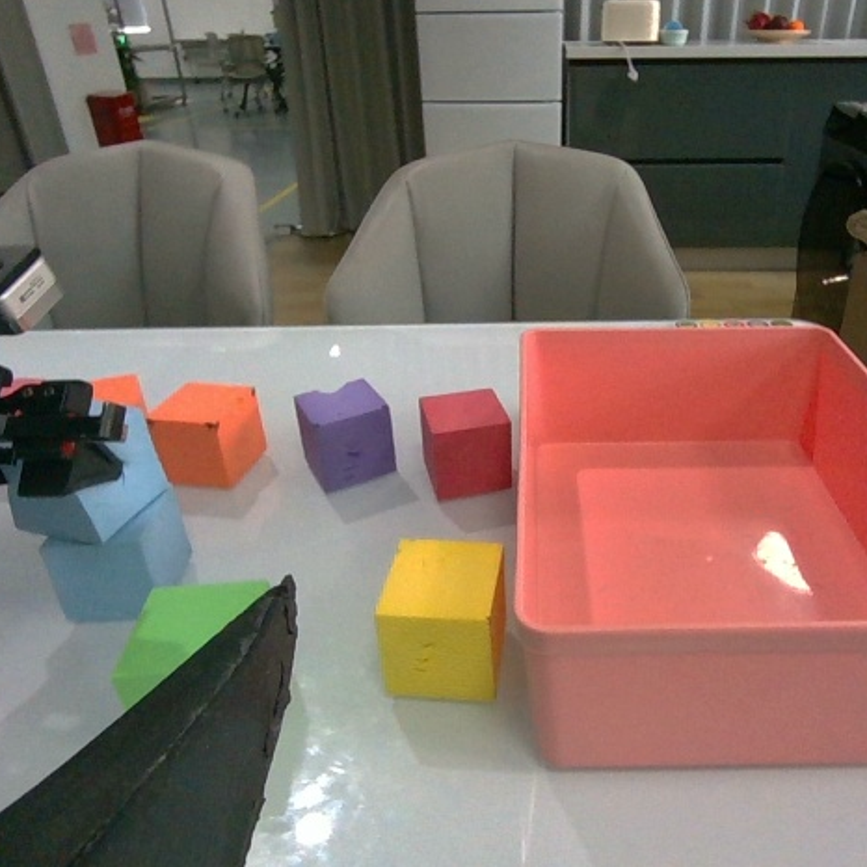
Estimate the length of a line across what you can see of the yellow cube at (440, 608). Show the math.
Actual span ≈ 8.7 cm
Opposite edges: (440, 540), (440, 700)
Span in the image = 700 - 540 = 160 px
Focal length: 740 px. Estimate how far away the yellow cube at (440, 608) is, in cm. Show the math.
Depth = focal length × actual span / span in the image = 740 × 8.7 / 160 = 40.2 cm
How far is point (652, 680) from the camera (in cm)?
32.5
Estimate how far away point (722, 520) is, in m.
0.54
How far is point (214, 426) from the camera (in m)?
0.56
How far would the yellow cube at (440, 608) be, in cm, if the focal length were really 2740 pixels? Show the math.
Depth = focal length × actual span / span in the image = 2740 × 8.7 / 160 = 149.0 cm
